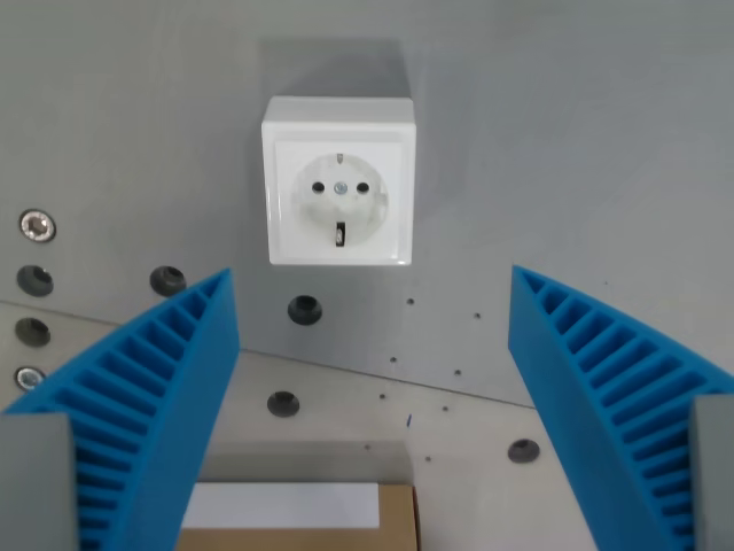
Q: Find the true width of the white socket.
Options: 60 mm | 127 mm
A: 60 mm
Q: I want the one farther from the camera, the cardboard box or the white socket.
Options: the white socket | the cardboard box
A: the cardboard box
